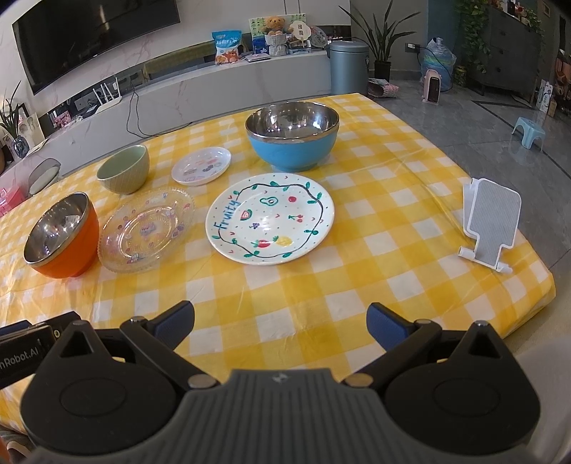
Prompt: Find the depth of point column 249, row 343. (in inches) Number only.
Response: 8.6

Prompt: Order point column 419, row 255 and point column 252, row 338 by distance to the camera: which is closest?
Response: point column 252, row 338

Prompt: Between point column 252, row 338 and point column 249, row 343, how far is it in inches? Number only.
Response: 0.2

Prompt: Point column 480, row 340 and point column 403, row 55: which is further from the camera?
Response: point column 403, row 55

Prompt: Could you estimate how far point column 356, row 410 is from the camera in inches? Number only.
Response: 1.8

